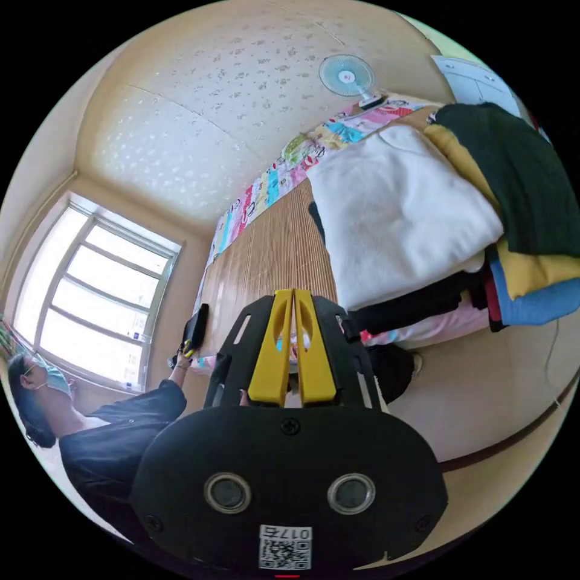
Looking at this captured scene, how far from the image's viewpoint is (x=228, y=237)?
5.714 feet

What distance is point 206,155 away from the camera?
1.49 metres

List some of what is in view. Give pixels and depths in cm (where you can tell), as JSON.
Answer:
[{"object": "small clip-on fan", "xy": [347, 75]}, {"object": "ribbed bamboo mat", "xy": [272, 254], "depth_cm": 95.8}]

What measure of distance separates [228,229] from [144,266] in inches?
64.34

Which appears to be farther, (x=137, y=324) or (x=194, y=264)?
(x=194, y=264)

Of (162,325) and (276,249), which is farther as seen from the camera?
(162,325)

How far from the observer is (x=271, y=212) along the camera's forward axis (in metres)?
1.18

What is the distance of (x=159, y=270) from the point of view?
229.0 cm

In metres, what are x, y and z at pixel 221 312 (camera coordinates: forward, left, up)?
(1.192, 0.487, -0.119)

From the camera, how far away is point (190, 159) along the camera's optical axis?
150.1 centimetres

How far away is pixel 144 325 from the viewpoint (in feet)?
6.09

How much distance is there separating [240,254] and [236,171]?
1.36 metres

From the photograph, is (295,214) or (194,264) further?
(194,264)

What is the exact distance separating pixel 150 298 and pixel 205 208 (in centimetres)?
162.7

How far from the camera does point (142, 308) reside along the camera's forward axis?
1908mm

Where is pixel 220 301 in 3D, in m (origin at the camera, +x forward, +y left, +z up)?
(1.264, 0.520, -0.046)

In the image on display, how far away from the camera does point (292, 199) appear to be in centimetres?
103.4

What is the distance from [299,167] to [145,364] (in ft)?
9.20
